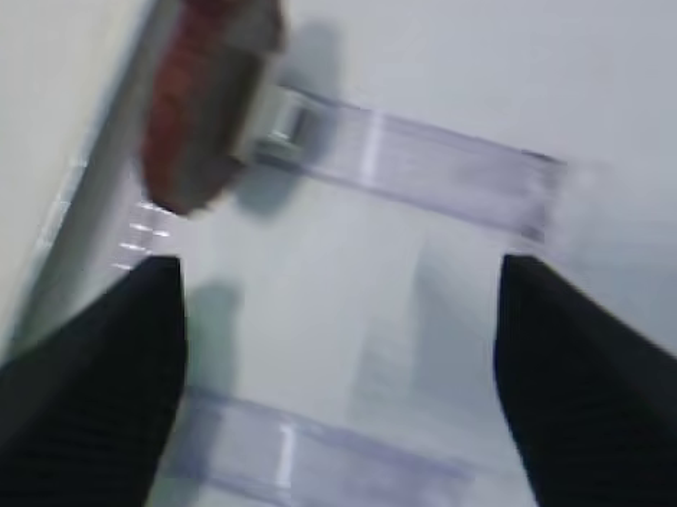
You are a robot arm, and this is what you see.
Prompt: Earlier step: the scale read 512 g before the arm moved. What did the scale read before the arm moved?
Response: The scale read 512 g.

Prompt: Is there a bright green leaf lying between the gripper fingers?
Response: No, there isn't.

Prompt: distance left right from fingers to the spot at (211, 85)?
Response: left by 38 mm

Prompt: In the image seen by the wrist camera, must the arm shift upward or downward to aim at the spot at (211, 85)?
Response: up

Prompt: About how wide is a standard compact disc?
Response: About 12 cm across

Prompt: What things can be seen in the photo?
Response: Two dark gripper fingers, a reddish-brown and grey object, clear purplish strips, a pale surface

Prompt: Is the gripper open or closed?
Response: The gripper is open.

Prompt: How deep is the spot at (211, 85) relative to the fingertips, in the gripper's pointing direction?
Response: 98 mm

